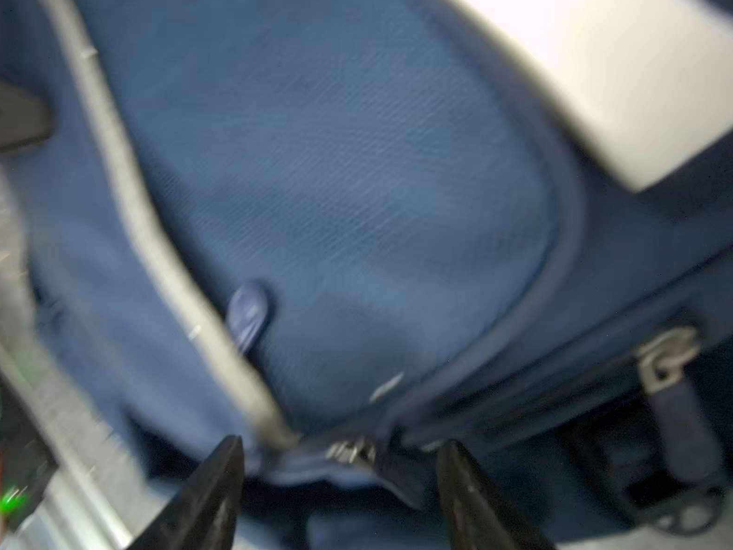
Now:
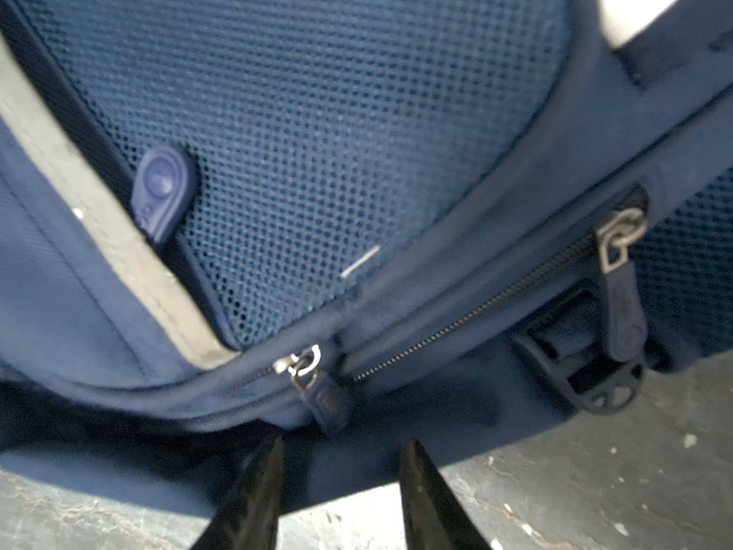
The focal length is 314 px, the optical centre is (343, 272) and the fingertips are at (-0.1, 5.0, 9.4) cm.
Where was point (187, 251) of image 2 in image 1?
[264, 357]
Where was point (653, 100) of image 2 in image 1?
[690, 229]
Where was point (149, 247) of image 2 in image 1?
[240, 354]
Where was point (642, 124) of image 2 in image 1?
[681, 249]
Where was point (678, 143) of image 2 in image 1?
out of view
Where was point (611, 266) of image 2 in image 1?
[659, 386]
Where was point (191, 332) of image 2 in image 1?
[268, 417]
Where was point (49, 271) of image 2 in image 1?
[179, 365]
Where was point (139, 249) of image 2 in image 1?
[234, 356]
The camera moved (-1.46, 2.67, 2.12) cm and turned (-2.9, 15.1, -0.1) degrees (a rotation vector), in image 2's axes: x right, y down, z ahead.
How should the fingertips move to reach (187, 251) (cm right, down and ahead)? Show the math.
In image 1: (264, 357)
Lens distortion: small, but non-square pixels can throw off triangulation
Depth by eye ≈ 7.8 cm
Right of the camera = (x - centre x) · depth / focal length = (187 - 343) · 7.8 / 314 = -3.9 cm
Down from the camera = (y - centre y) · depth / focal length = (251 - 272) · 7.8 / 314 = -0.5 cm
Offset = (right, down, depth) - fingertips = (-3.9, -0.5, 7.8) - (-0.1, 5.0, 9.4) = (-3.8, -5.5, -1.6) cm
If I closed now, would that point be between the fingertips? no
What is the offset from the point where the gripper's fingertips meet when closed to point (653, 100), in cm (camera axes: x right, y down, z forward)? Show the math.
In image 1: (690, 229)
Lens distortion: small
Corrected for the turn = (690, 229) rotated by (2.9, -15.1, 0.1) degrees = (547, 223)
Shift in y = 223 - 100 = 123 px
Pixels from centre = 223 - 272 = -49 px
Depth = (focal length · move down - pixels from centre · move ahead) / shift = (314 · 2.67 - (-49) · 2.12) / 123 = (838.38 - (-103.88)) / 123 = 942.26 / 123 = 7.7 cm
Right of the camera ≈ 7.6 cm
Down from the camera ≈ -3.9 cm
Offset = (right, down, depth) - fingertips = (7.6, -3.9, 7.7) - (-0.1, 5.0, 9.4) = (7.7, -8.9, -1.7) cm
If I closed now, would that point be between the fingertips? no
